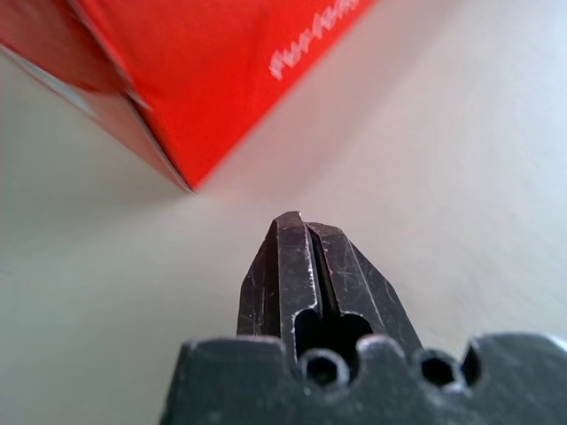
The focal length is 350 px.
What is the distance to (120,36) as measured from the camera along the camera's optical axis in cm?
6.4

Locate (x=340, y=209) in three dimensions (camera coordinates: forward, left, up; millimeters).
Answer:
(134, -24, 1)

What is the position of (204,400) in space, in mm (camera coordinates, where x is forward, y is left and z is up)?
(44, 10, -24)

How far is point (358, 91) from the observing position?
0.158 metres

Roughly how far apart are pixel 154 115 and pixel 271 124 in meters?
0.069

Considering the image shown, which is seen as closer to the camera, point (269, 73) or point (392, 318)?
point (392, 318)

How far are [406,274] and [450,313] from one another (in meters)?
0.020

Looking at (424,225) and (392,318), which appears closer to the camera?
(392,318)

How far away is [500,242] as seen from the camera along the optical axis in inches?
5.17

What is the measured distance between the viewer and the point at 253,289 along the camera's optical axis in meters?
0.071

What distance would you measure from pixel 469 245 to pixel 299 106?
0.292ft

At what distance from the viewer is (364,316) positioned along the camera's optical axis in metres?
0.061

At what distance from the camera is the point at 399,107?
155 millimetres

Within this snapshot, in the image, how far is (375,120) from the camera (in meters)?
0.151

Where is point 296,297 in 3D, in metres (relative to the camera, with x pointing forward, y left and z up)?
(0.063, -0.003, -0.015)

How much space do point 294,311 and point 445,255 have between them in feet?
0.296

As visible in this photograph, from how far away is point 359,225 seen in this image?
5.19 inches

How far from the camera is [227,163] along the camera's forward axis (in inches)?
5.55

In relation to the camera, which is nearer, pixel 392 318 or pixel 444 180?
pixel 392 318

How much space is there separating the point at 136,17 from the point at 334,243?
0.059 metres
